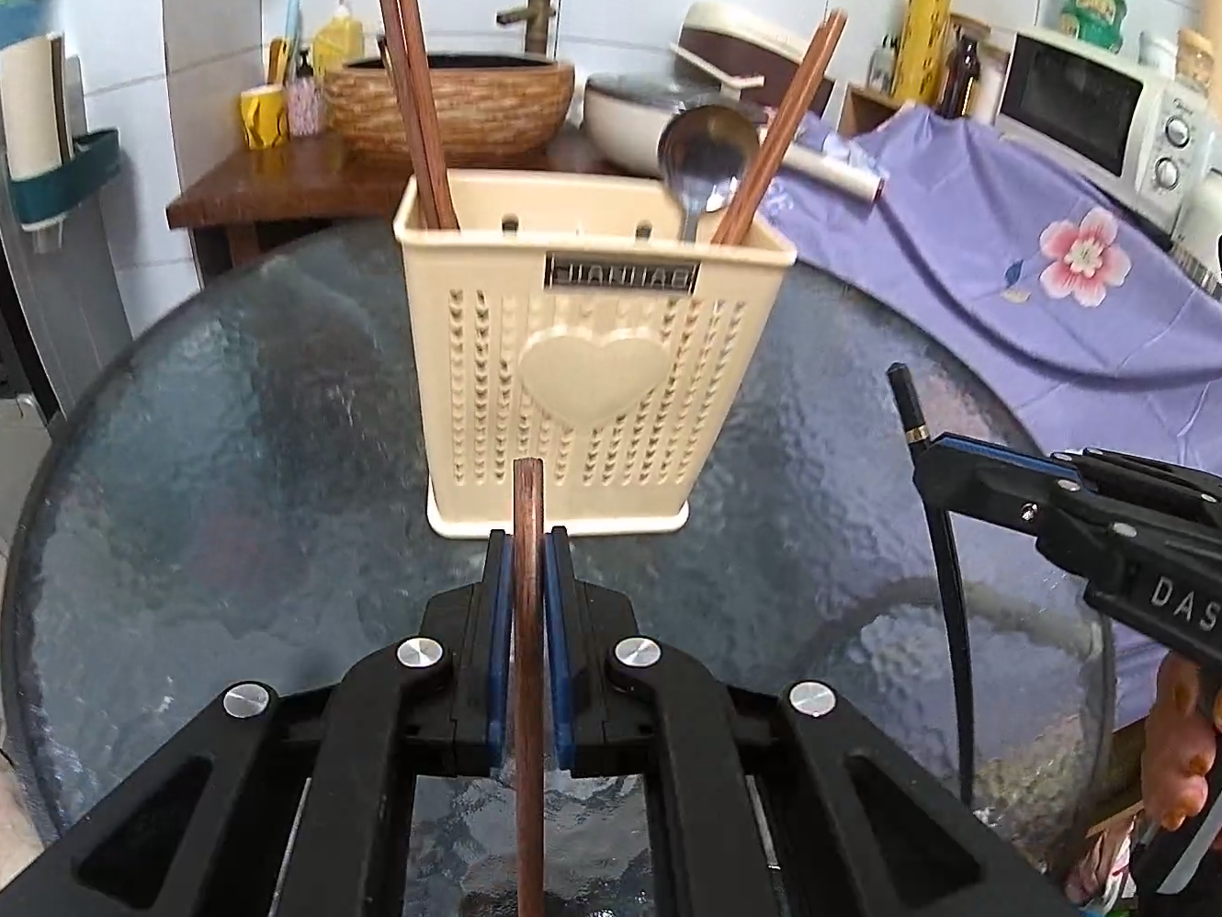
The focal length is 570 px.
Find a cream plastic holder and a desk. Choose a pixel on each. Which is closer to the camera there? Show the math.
Cream plastic holder: at (593, 369), depth ~ 20.8 cm
Desk: at (211, 470), depth ~ 28.8 cm
Depths: 20.8 < 28.8
Closer: cream plastic holder
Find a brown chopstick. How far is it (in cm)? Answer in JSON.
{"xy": [530, 608], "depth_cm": 11.8}
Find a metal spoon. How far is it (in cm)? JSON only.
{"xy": [703, 158], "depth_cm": 21.1}
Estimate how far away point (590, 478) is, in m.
0.253
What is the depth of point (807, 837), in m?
0.046
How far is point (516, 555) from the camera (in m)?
0.124
